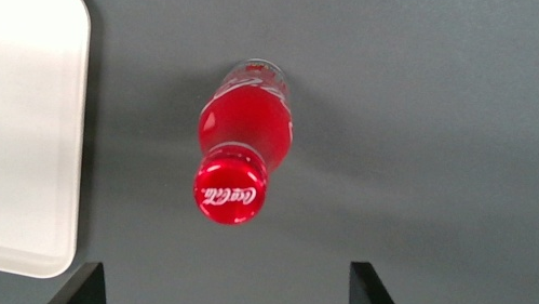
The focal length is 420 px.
Compared with the fingertips, the bottle at pixel (245, 121) sits off to the side by 0.8 cm right.
The remaining forward travel before the fingers are even with the bottle at pixel (245, 121) is 4.6 cm.
